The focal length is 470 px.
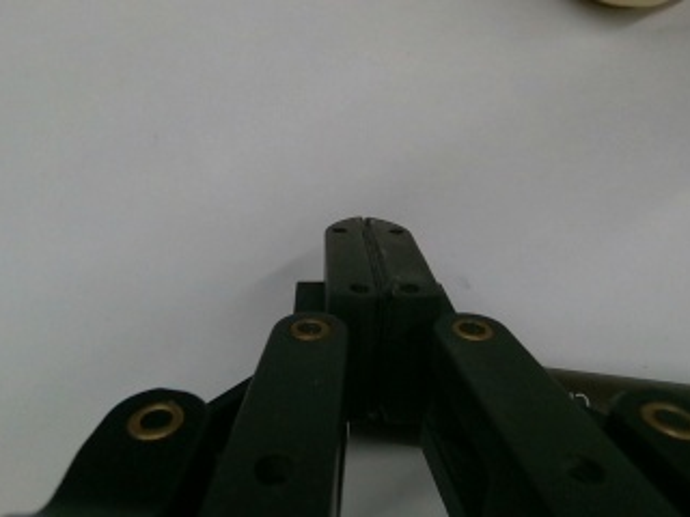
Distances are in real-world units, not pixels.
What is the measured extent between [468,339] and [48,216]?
0.400 feet

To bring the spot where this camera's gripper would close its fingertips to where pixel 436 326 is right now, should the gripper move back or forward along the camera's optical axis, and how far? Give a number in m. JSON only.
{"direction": "back", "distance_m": 0.037}

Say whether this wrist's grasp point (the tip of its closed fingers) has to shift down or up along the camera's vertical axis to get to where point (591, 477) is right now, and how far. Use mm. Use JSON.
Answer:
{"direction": "down", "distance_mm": 17}

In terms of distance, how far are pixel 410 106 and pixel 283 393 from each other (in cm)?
10.3

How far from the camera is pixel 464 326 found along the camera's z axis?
0.077m

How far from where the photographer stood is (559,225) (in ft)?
0.392

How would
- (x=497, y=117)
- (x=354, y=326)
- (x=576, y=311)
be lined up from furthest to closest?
1. (x=497, y=117)
2. (x=576, y=311)
3. (x=354, y=326)

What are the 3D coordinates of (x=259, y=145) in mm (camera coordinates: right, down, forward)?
(-25, -33, 136)

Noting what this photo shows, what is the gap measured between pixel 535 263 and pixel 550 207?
1.7cm

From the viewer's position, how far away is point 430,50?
14.7cm

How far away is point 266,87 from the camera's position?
145 millimetres

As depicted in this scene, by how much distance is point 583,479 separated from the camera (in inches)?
1.98

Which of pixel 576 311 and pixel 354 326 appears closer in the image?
pixel 354 326

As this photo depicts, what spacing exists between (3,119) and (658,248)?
0.195m

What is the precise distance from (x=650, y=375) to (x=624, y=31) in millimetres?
106

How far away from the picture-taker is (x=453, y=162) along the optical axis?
0.129 metres

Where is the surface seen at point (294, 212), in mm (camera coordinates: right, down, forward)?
(-14, -13, 126)

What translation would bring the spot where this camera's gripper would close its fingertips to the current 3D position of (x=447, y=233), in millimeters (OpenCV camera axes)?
(19, -13, 8)

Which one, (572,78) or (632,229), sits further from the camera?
(572,78)

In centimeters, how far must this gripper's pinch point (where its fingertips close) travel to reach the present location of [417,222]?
2.2

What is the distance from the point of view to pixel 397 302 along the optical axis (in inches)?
3.05

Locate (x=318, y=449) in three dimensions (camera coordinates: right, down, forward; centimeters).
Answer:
(-0.3, 2.1, 5.2)

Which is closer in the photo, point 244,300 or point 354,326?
point 354,326

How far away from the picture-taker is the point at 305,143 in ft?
0.444

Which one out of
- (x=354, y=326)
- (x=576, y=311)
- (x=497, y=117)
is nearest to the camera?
(x=354, y=326)

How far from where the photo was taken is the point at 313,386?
0.202ft

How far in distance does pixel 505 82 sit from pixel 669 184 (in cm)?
5.2
